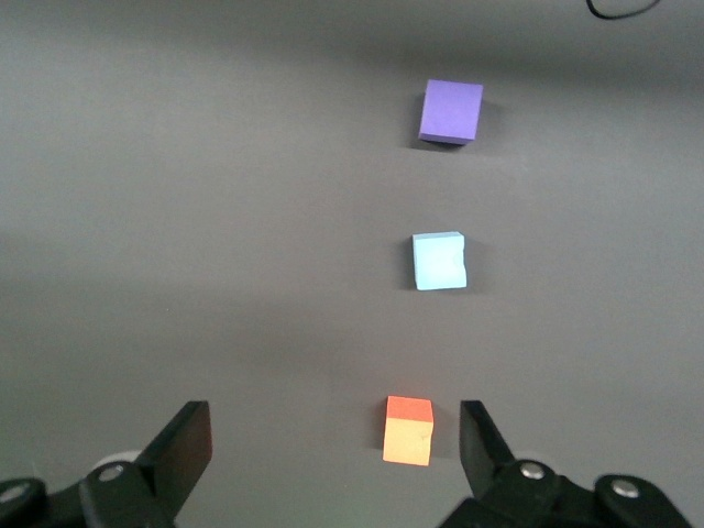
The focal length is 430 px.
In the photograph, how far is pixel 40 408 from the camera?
665 mm

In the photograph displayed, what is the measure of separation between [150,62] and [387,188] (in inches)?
14.26

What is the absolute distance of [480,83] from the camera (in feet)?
1.738

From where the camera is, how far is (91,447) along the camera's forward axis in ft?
2.184

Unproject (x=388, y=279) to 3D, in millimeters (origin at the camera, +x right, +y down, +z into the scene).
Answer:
(46, 19, 580)

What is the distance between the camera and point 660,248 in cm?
53.8

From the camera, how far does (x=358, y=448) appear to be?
0.623 metres

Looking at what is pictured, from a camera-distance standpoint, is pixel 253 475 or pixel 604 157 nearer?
pixel 604 157

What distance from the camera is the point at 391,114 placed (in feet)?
1.792

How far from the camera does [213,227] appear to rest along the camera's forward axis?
0.593m

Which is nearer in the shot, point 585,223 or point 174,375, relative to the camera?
point 585,223

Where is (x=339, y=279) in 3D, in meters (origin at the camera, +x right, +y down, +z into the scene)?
(-0.021, 0.020, 0.587)

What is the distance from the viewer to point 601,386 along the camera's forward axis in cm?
57.3

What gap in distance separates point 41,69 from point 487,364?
2.425 ft

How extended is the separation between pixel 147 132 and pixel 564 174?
55.7cm

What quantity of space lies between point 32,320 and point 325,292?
0.457 m

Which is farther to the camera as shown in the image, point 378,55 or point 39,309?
point 39,309

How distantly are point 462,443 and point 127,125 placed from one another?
0.617m

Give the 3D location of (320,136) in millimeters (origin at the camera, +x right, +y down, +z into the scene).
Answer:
(-45, -169, 560)

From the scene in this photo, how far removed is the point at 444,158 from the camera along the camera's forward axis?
548 mm

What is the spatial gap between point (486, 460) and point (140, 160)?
0.614 meters
